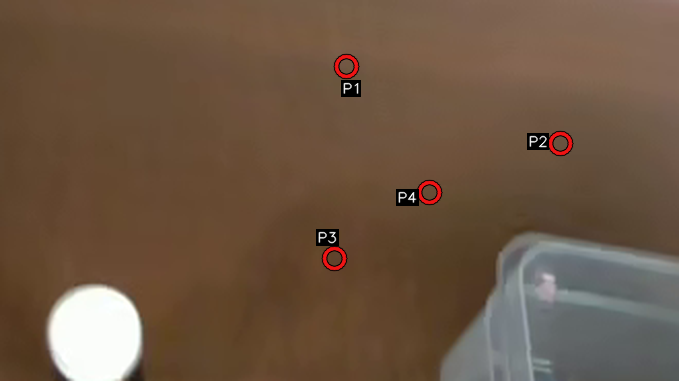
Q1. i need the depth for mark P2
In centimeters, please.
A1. Approximately 48.3cm.

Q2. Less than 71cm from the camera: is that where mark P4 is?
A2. Yes.

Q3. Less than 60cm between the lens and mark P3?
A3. Yes.

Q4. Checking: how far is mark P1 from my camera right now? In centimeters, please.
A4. Approximately 47.6cm.

